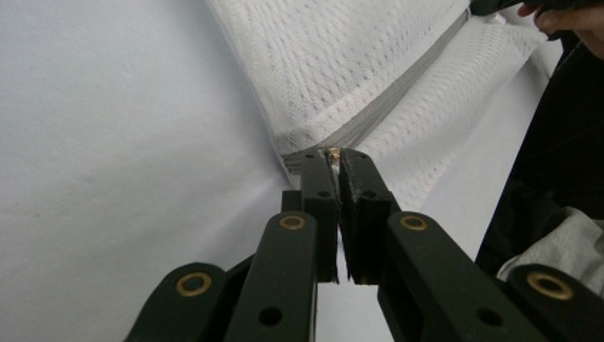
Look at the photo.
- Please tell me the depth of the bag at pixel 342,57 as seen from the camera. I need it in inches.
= 6.5
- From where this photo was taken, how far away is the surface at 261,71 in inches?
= 5.0
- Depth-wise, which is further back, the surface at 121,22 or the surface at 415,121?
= surface at 415,121
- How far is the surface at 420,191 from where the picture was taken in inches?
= 7.6
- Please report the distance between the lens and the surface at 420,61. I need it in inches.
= 8.5
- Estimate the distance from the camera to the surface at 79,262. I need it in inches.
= 3.7
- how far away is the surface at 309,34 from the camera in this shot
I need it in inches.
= 6.1
